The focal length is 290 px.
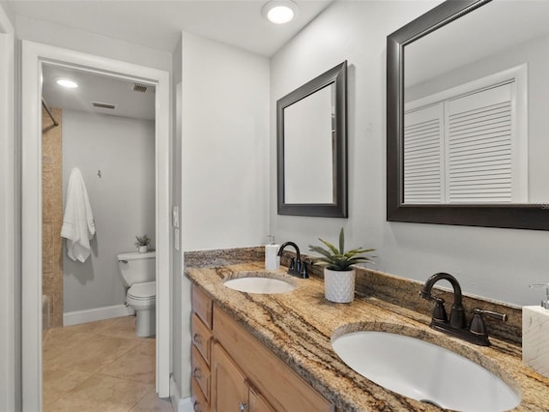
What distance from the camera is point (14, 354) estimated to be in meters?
1.46

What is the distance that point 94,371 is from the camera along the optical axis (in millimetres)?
2150

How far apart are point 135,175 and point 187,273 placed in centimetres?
212

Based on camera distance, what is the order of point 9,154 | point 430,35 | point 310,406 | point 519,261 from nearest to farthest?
point 310,406 → point 519,261 → point 430,35 → point 9,154

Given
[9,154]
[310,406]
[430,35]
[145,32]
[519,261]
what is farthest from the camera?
[145,32]

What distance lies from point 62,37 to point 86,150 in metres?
1.68

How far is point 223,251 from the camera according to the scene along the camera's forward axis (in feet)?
5.88

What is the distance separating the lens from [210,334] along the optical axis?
1348 mm

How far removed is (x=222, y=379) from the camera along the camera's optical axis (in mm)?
1207

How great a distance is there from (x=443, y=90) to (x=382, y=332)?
822 mm

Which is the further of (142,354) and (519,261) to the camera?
(142,354)

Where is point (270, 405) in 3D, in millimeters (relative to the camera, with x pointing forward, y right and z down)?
(877, -14, 596)

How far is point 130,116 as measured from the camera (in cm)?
318

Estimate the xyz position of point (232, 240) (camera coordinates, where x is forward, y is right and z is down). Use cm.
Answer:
(185, -27, 22)

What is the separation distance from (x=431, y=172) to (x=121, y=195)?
3.15 metres

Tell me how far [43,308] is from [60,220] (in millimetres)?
847

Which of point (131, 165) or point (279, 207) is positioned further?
point (131, 165)

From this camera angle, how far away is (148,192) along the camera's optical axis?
3342 mm

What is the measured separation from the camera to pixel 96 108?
2.90m

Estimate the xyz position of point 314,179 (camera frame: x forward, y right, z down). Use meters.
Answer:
(1.61, 0.22, -0.15)

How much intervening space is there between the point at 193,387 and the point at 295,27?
208cm

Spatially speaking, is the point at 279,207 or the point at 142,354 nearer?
the point at 279,207

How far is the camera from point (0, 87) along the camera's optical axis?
1386mm
